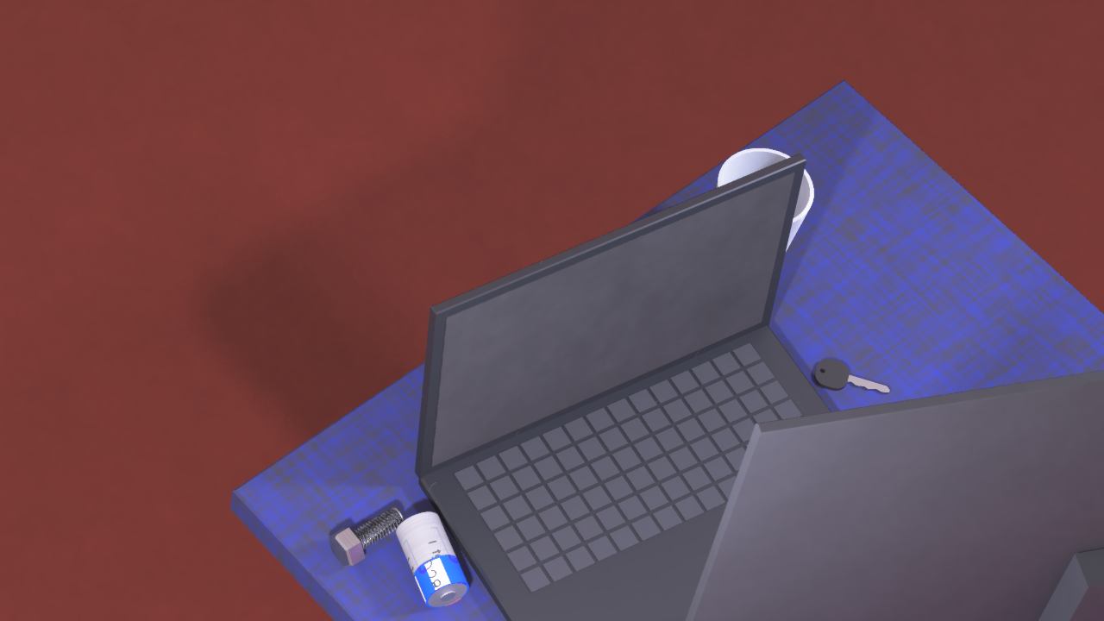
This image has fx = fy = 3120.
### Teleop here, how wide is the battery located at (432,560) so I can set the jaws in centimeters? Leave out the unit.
3

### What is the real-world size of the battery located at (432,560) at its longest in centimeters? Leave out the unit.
7

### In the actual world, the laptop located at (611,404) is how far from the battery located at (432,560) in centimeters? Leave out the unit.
21

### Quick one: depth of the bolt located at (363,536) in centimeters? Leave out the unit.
223

